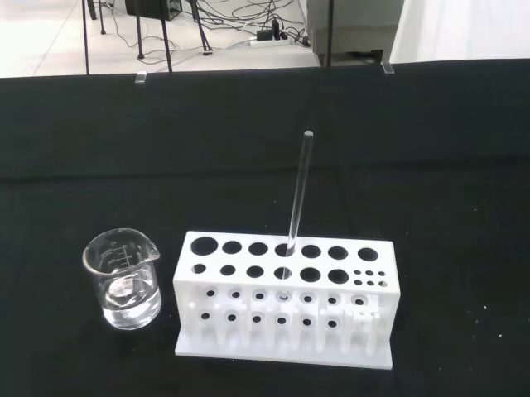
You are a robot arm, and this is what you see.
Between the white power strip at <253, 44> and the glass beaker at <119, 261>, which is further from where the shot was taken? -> white power strip
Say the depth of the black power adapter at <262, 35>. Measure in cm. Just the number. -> 293.6
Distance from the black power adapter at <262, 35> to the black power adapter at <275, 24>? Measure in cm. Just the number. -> 9.5
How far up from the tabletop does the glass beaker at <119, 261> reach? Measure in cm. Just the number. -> 9.9
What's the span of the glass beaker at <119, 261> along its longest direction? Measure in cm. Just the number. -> 11.4
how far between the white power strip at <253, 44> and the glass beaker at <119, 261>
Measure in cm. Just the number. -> 248.4
